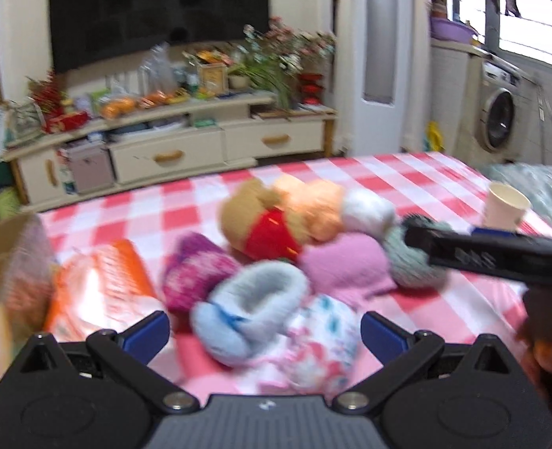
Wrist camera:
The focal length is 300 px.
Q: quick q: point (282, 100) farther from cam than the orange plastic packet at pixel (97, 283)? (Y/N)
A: Y
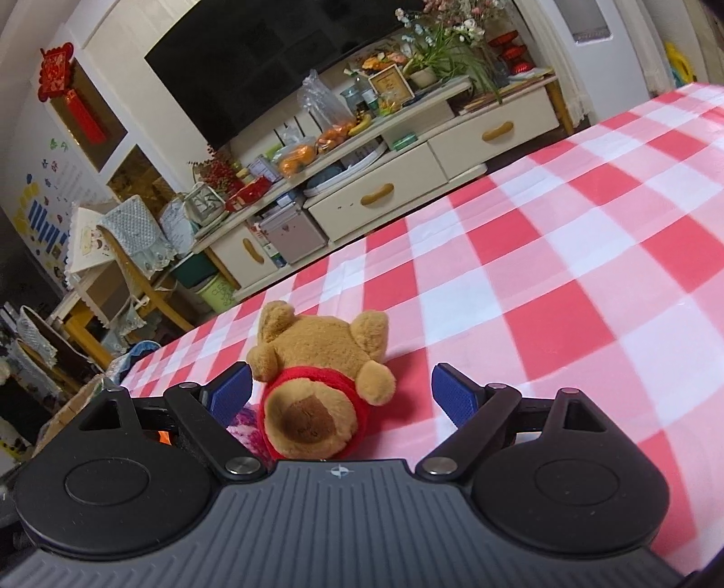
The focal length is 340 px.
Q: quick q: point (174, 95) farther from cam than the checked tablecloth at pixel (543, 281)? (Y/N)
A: Y
